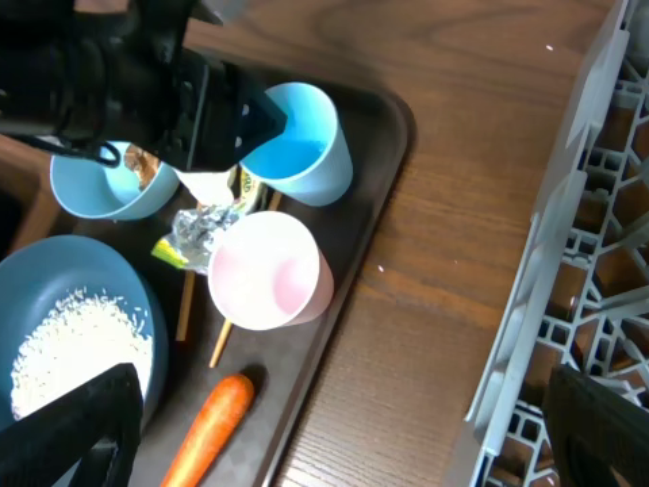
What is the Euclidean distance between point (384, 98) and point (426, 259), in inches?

The distance of point (384, 98) from point (426, 259) is about 6.0 inches.

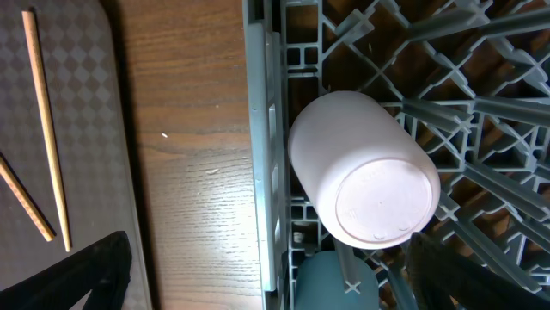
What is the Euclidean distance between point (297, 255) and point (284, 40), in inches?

The distance of point (297, 255) from point (284, 40) is about 7.6 inches.

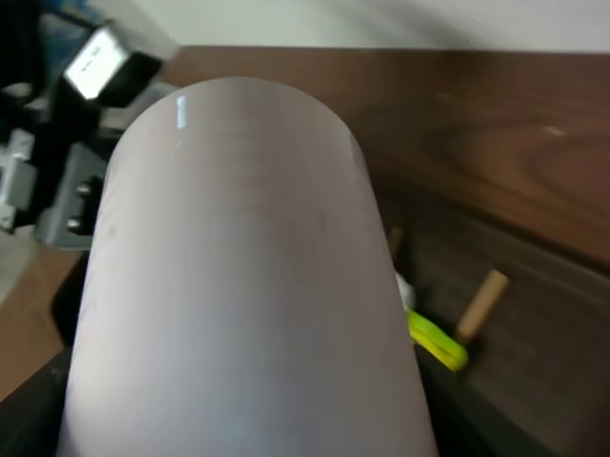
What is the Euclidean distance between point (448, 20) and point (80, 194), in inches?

The distance of point (448, 20) from point (80, 194) is about 15.1 inches.

